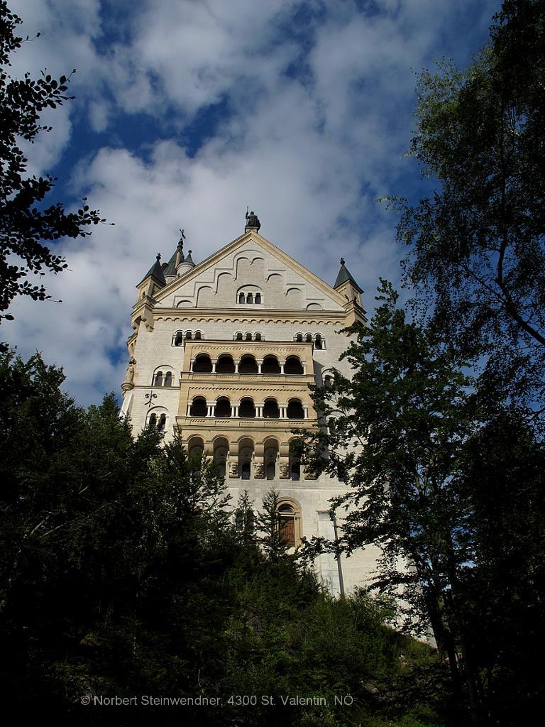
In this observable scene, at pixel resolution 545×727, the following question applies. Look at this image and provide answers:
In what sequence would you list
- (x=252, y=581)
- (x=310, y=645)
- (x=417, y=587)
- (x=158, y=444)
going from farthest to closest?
(x=158, y=444)
(x=252, y=581)
(x=310, y=645)
(x=417, y=587)

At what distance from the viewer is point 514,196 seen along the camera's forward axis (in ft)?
32.7

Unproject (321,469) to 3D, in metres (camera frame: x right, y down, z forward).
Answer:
(1.45, 3.17, 16.03)

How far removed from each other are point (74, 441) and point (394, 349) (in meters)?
11.7

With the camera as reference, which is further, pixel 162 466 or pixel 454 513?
pixel 162 466

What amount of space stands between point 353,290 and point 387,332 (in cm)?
2527

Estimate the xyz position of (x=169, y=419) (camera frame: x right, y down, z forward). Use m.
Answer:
(-6.34, 3.47, 32.94)

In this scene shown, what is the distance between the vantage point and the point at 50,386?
21.5 m

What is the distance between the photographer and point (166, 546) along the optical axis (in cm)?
1928

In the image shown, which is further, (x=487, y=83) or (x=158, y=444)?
(x=158, y=444)

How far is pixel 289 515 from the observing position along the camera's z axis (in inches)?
1161

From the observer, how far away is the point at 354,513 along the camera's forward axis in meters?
15.3

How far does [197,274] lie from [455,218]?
3171 centimetres

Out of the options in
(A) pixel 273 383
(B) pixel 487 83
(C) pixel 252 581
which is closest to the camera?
(B) pixel 487 83

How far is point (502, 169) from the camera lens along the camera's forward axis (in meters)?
10.1

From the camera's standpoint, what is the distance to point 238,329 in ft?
123

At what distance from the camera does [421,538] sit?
41.7 ft

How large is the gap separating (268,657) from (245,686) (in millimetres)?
3624

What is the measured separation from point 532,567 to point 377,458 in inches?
178

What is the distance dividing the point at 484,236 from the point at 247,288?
30.7 meters

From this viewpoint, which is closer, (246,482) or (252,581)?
(252,581)

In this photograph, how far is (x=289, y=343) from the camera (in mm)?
35438

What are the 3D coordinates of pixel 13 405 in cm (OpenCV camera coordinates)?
(-925, 148, 1911)
